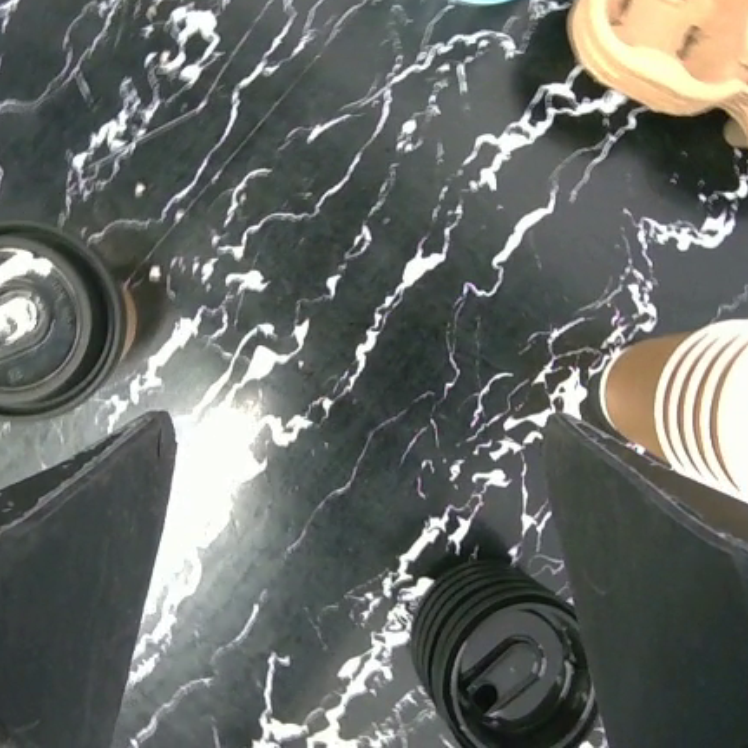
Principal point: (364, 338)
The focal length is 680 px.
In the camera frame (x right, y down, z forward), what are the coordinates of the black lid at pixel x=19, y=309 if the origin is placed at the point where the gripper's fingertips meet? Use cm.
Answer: (-14.4, -3.2, 13.6)
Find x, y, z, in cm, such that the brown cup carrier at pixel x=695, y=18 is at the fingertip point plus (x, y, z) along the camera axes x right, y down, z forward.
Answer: (19.8, -21.0, 25.1)
